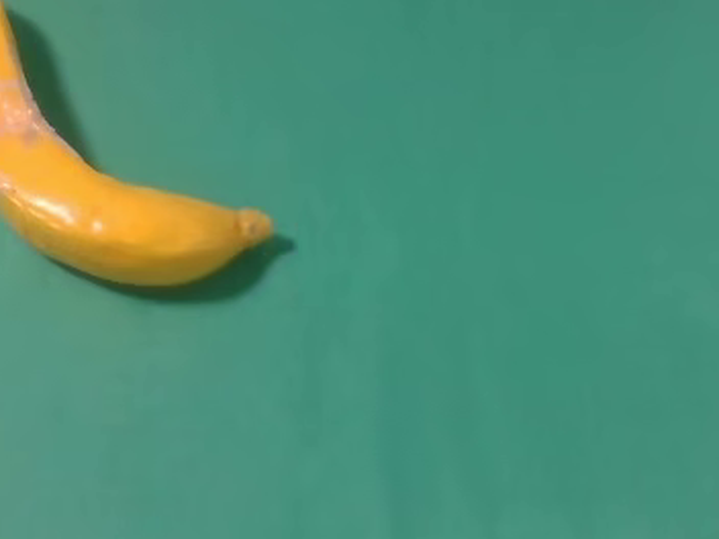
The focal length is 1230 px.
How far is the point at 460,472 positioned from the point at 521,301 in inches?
2.74

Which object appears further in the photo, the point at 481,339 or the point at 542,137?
the point at 542,137

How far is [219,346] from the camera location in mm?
412

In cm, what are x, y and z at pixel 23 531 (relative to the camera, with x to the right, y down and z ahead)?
(-10.0, 7.8, 37.2)

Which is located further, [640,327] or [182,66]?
[182,66]

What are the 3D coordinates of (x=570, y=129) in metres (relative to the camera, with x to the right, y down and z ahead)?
(0.081, -0.054, 0.469)

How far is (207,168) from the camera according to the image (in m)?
0.463

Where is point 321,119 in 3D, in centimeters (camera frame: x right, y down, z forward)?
(-1.5, -5.9, 47.8)

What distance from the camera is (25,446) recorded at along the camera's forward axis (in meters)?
0.390

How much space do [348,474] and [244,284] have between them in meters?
0.083

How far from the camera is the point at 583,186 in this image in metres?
0.450

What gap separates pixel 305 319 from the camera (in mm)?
417

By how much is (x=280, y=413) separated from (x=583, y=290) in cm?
11.2

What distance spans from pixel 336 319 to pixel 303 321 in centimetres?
1.1

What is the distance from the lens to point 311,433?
1.278 ft

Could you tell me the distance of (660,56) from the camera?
1.615 feet

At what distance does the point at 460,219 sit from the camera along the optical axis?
443 mm

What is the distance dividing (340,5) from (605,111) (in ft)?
0.407

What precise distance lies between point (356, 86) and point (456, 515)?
190 mm

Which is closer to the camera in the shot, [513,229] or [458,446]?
[458,446]

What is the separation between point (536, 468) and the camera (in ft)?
1.244

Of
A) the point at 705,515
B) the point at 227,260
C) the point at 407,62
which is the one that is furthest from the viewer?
the point at 407,62

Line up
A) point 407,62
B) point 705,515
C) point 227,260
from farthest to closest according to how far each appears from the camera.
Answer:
point 407,62 → point 227,260 → point 705,515
